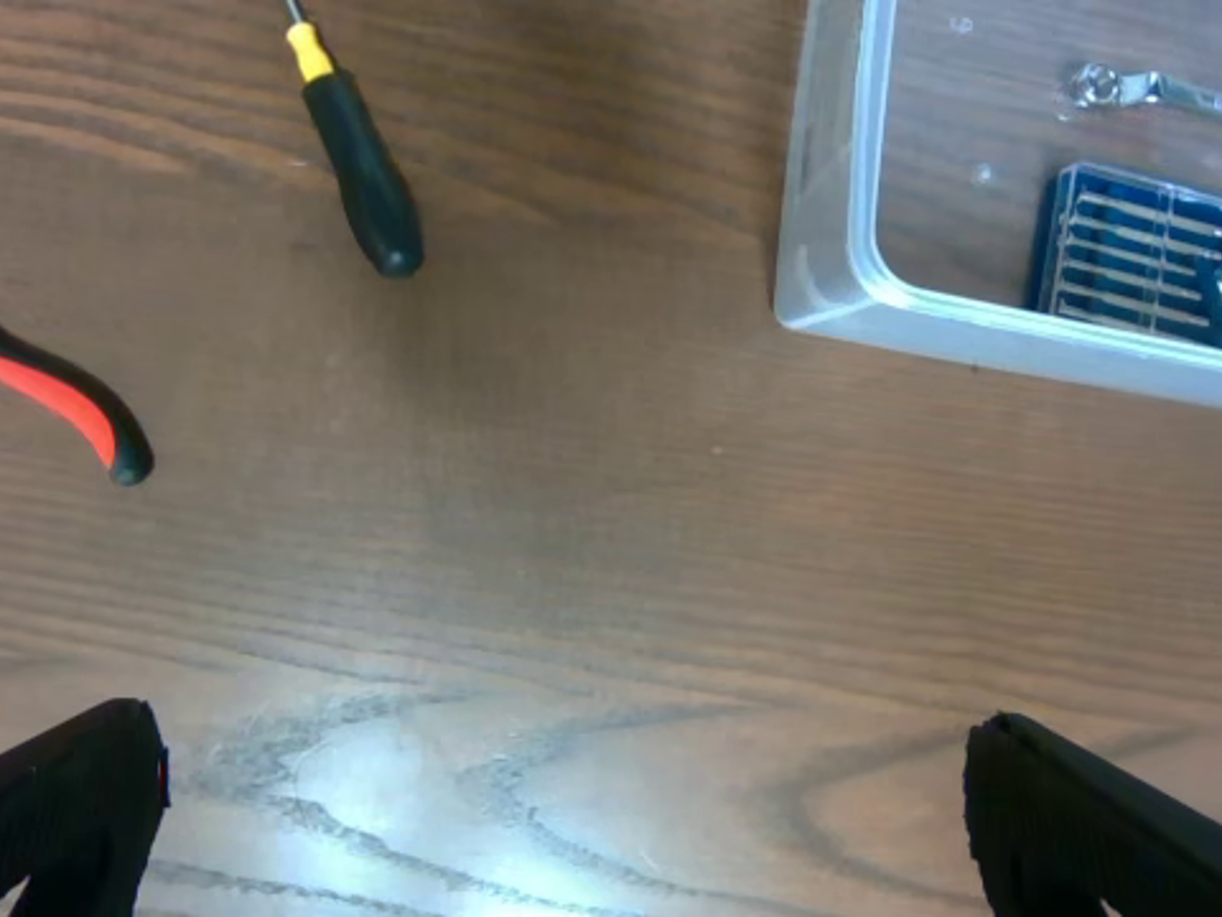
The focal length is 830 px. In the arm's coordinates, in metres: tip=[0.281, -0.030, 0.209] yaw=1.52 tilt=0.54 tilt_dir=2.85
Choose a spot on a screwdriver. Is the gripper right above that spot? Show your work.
Screwdriver: at (378, 202)
Spot straight below the gripper: (481, 591)
Offset right in the picture ≈ -0.041 m
Offset up in the picture ≈ 0.141 m
Picture right, in the arm's axes = (cos(yaw), sin(yaw)) = (cos(1.52), sin(1.52)) = (0.051, 0.999)
Picture up, in the arm's axes = (-sin(yaw), cos(yaw)) = (-0.999, 0.051)
Move = offset right * picture right + offset up * picture up = -0.041 * (0.051, 0.999) + 0.141 * (-0.999, 0.051) = (-0.143, -0.034) m
New position = tip + move = (0.281, -0.030) + (-0.143, -0.034) = (0.138, -0.064) m
Distance to move = sqrt((-0.143)^2 + (-0.034)^2) = 0.147 m
Lined up (within 0.02 m)? 0.147 >= 0.02, so no
